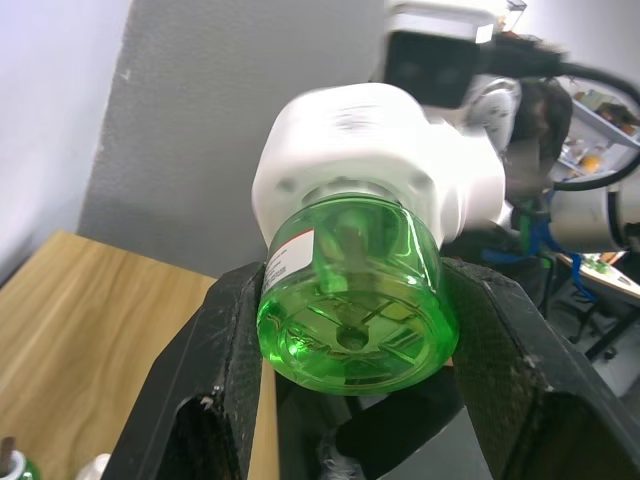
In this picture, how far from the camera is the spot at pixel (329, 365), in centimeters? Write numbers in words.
nine centimetres

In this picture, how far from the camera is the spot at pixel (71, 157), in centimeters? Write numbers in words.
fifty-three centimetres

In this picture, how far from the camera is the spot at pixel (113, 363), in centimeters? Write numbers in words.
thirty-eight centimetres

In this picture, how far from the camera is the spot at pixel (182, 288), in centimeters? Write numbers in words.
fifty-two centimetres

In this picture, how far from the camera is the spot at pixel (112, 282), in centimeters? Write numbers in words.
forty-seven centimetres

